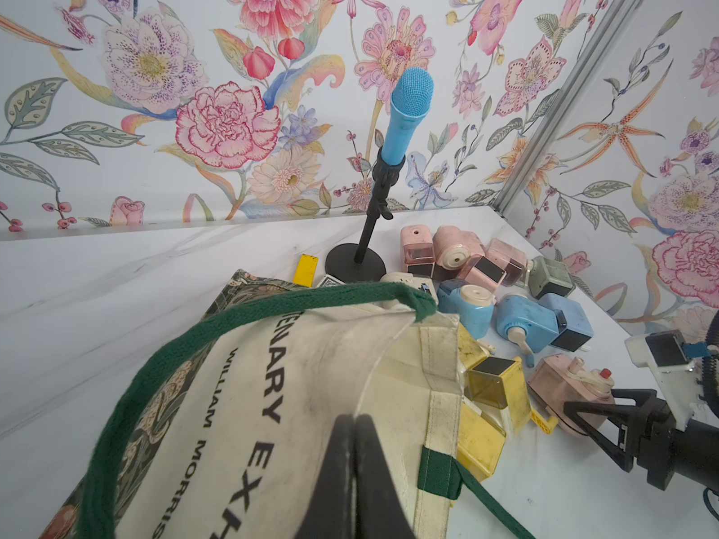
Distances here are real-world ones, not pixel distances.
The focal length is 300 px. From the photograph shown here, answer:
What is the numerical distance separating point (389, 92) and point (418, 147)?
0.143 m

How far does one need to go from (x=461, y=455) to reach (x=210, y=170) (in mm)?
526

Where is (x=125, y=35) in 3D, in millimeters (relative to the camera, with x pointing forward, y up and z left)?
(357, 266, 284)

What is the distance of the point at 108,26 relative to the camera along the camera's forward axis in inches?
13.63

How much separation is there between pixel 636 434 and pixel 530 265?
35.6 cm

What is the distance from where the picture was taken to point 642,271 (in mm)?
649

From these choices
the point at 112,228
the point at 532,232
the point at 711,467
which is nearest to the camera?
the point at 711,467

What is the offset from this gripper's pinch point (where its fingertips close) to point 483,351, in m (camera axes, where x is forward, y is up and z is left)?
(0.336, -0.060, -0.176)

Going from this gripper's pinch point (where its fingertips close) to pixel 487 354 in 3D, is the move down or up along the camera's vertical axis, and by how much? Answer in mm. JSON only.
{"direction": "down", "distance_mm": 65}

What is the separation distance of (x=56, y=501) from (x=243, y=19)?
52.5cm

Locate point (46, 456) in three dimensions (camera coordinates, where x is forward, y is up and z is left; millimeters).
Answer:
(276, -160, 287)

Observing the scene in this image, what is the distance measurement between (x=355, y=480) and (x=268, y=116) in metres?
0.518

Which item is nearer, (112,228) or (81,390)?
(81,390)

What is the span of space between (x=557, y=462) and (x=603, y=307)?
0.483 m

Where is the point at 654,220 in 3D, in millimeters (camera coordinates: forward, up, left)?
(621, 94, -603)

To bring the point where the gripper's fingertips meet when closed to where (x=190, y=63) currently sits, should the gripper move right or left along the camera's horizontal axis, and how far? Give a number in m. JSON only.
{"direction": "left", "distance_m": 0.227}

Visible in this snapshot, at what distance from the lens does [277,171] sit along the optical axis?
0.553 meters

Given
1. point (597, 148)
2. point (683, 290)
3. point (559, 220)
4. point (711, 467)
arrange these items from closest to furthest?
point (711, 467) → point (683, 290) → point (597, 148) → point (559, 220)

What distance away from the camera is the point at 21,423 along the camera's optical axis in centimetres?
28.7

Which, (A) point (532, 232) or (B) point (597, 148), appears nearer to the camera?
(B) point (597, 148)

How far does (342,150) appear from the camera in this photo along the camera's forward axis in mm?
581

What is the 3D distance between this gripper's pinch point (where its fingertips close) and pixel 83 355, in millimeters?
398

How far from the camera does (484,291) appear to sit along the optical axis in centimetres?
47.2

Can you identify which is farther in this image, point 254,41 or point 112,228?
point 112,228

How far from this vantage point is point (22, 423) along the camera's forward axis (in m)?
0.287

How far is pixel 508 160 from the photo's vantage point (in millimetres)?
809

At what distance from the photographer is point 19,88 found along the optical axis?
1.150 feet
